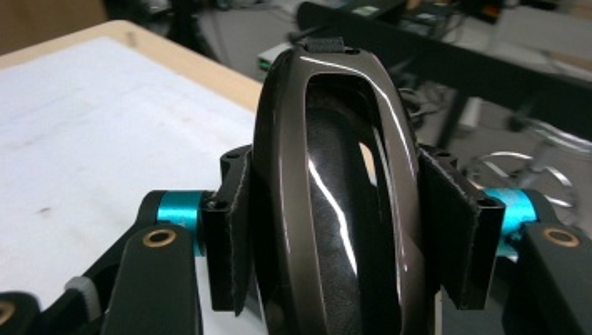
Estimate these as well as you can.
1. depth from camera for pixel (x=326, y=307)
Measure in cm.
7.8 centimetres
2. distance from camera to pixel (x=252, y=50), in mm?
1923 millimetres
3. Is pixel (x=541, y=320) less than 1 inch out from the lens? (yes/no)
No
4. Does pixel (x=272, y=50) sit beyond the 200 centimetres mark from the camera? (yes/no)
No
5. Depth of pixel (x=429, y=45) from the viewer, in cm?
20.8 centimetres
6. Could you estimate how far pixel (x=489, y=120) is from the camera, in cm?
157.9 centimetres
